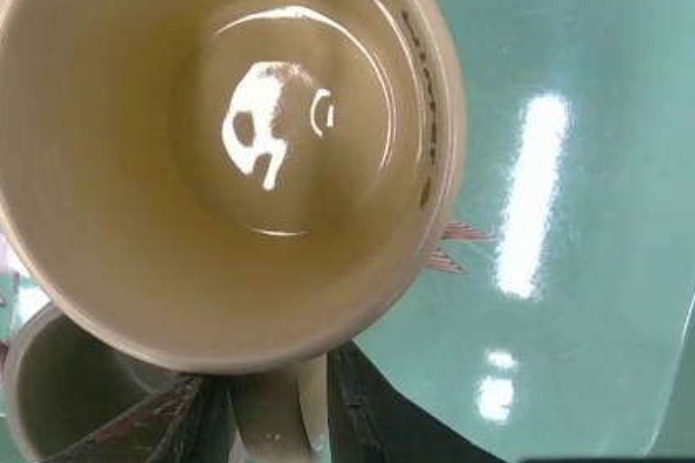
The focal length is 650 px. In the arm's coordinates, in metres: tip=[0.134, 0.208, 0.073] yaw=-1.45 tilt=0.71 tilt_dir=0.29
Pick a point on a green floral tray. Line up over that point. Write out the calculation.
Green floral tray: at (639, 23)
Where the gripper would land: (283, 366)
Offset right in the image ≈ 0.091 m
Offset up in the image ≈ 0.085 m
Image right, in the arm's axes = (cos(yaw), sin(yaw)) = (cos(-1.45), sin(-1.45)) = (0.121, -0.993)
Image up, in the arm's axes = (-sin(yaw), cos(yaw)) = (0.993, 0.121)
Move = offset right · image right + offset up · image up = 0.091 · (0.121, -0.993) + 0.085 · (0.993, 0.121) = (0.095, -0.080) m
Target = tip + move = (0.134, 0.208) + (0.095, -0.080) = (0.229, 0.128) m
Length of the move = √(0.095² + (-0.080)²) = 0.124 m
Lined up before the move (within 0.02 m)? 0.124 ≥ 0.02, so no
